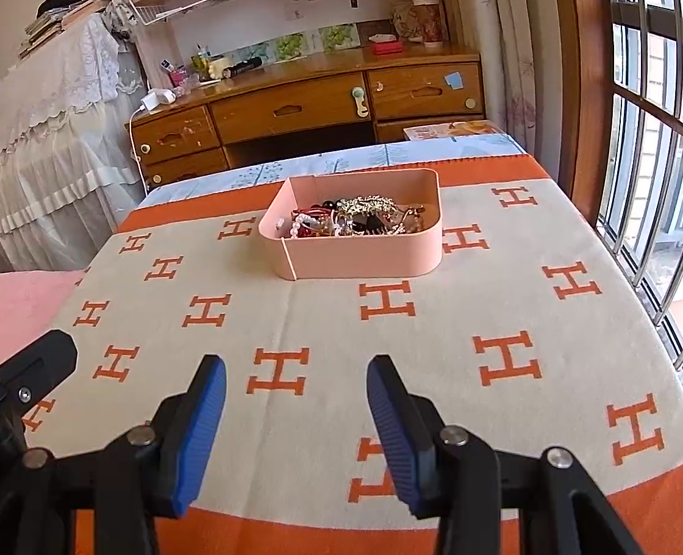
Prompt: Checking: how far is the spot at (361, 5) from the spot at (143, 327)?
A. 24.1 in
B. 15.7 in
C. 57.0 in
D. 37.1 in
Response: C. 57.0 in

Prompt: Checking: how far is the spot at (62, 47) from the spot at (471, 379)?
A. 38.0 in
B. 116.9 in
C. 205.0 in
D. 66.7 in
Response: D. 66.7 in

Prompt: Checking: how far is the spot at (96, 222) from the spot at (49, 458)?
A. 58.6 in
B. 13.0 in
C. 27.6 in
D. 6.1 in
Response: A. 58.6 in

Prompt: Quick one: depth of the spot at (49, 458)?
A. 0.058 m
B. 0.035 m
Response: A. 0.058 m

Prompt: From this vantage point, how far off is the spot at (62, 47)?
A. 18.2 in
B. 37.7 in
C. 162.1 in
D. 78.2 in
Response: B. 37.7 in

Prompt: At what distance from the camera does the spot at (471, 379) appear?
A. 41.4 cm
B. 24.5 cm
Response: B. 24.5 cm

